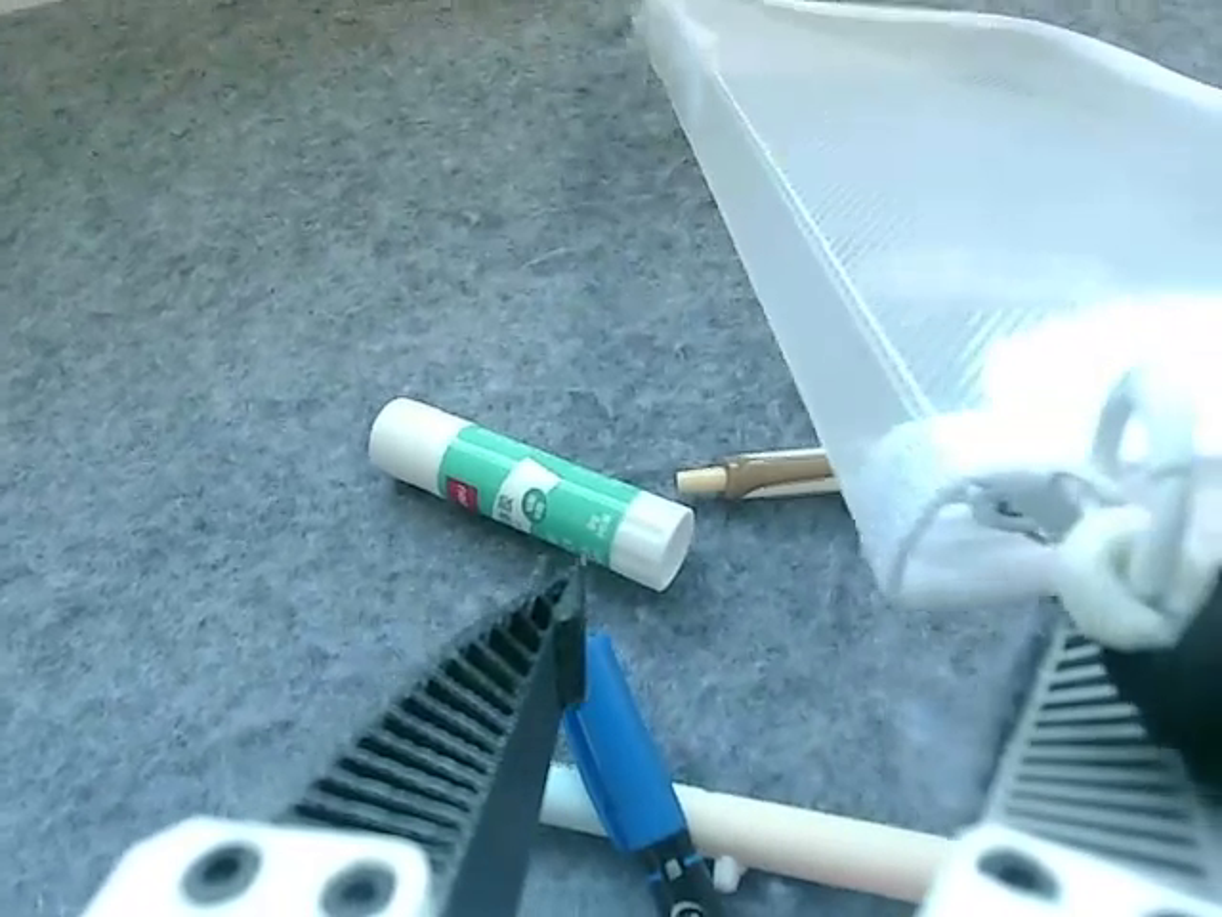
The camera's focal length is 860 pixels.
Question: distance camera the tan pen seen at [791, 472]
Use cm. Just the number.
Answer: 20.5

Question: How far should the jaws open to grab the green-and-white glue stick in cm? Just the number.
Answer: 2.0

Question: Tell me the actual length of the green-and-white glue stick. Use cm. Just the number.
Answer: 8.4

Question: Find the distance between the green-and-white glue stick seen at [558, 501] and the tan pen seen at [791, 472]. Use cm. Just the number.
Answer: 5.6

